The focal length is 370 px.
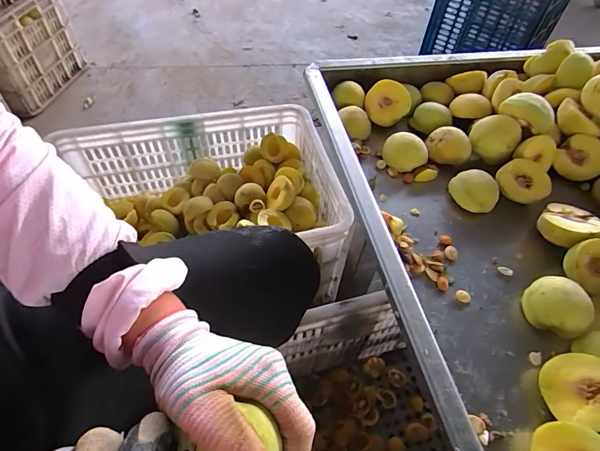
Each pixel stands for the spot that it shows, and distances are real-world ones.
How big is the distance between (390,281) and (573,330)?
196 mm

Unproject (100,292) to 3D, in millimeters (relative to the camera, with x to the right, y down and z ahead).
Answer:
(-137, 46, 258)

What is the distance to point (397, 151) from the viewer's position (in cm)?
51.7

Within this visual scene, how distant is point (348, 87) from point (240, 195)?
0.294 m

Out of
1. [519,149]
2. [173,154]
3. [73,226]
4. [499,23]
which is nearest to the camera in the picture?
[73,226]

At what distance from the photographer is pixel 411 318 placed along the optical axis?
330 millimetres

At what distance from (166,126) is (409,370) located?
2.239ft

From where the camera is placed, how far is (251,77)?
136.1cm

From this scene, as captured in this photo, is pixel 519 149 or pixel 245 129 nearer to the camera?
pixel 519 149

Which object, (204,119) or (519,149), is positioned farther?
(204,119)

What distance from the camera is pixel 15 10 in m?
1.033

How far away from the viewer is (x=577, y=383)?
1.089 feet

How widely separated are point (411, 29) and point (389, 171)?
143.8 centimetres

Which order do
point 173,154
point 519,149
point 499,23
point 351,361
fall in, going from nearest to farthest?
point 519,149 → point 351,361 → point 173,154 → point 499,23

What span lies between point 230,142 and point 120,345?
646 mm

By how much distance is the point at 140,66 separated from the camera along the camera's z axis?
1386mm

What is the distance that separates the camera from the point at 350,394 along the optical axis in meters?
0.692

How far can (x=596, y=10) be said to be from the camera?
1.934 m

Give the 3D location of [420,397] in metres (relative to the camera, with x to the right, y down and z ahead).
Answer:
(0.220, 0.316, 0.686)

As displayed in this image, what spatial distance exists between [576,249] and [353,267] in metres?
0.288

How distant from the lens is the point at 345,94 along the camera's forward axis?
1.855 feet

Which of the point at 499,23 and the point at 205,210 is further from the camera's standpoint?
the point at 499,23

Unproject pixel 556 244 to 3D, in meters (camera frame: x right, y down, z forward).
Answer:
(0.303, 0.022, 0.442)
